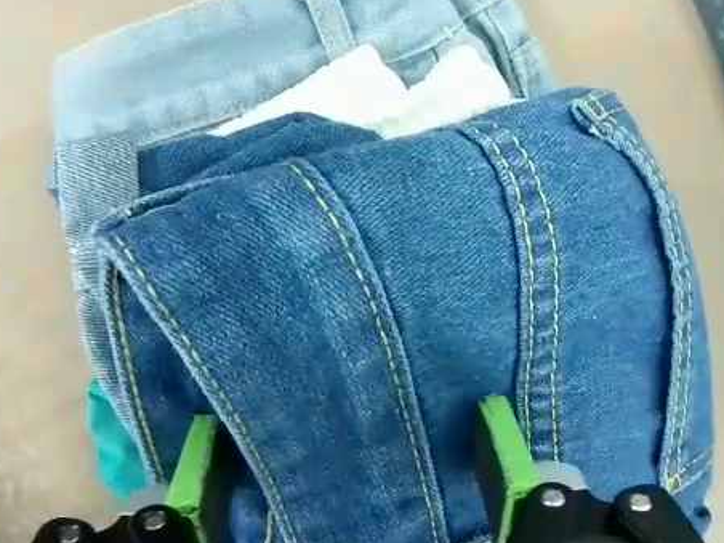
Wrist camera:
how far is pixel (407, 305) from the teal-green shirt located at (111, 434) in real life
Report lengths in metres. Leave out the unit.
0.111
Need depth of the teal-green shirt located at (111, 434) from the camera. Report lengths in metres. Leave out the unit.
0.169
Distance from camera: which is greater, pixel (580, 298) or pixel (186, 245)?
pixel (580, 298)
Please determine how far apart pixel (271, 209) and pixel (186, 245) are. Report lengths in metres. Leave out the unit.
0.018
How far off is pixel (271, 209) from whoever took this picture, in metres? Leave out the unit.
0.113
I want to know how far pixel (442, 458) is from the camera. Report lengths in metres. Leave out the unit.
0.139
